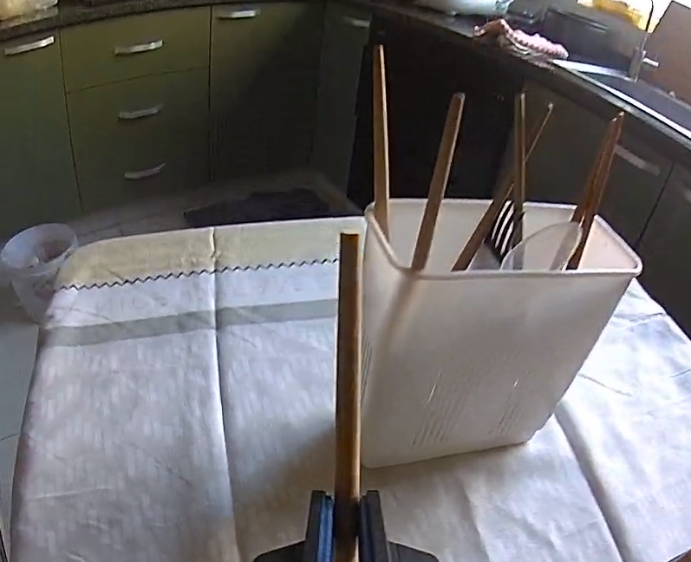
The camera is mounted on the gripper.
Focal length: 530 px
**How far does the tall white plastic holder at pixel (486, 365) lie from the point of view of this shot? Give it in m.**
about 0.27 m

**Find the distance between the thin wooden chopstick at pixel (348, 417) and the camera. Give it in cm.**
about 12 cm

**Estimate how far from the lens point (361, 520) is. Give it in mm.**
about 107 mm

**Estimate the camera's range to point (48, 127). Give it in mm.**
about 1417 mm

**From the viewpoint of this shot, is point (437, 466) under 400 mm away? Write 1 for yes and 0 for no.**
1

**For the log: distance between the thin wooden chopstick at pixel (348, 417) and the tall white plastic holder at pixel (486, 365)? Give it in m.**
about 0.17 m

